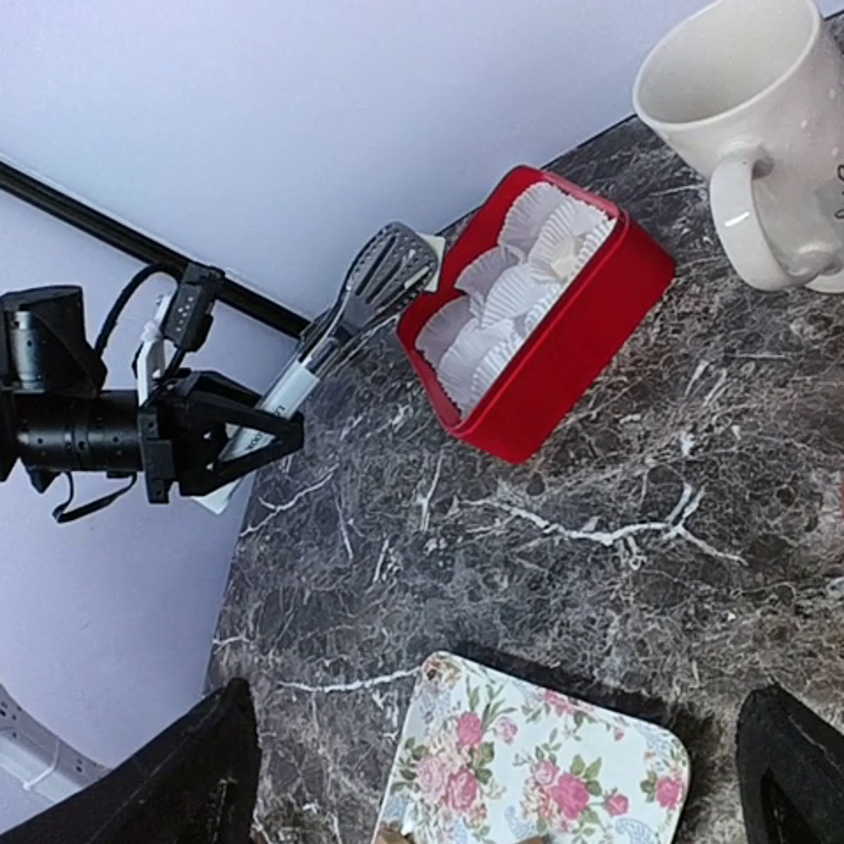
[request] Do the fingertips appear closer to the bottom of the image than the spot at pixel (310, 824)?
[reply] no
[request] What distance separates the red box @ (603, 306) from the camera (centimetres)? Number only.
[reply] 36.5
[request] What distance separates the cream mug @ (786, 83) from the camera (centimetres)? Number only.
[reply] 17.4
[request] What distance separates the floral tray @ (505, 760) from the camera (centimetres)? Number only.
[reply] 31.7
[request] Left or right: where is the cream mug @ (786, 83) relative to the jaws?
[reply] right
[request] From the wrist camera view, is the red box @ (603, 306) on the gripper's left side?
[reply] no
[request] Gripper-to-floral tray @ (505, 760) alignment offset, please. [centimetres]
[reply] right 0.5 and down 22.8
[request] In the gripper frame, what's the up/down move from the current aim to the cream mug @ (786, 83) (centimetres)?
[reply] up 12.1
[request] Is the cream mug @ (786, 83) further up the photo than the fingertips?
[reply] yes
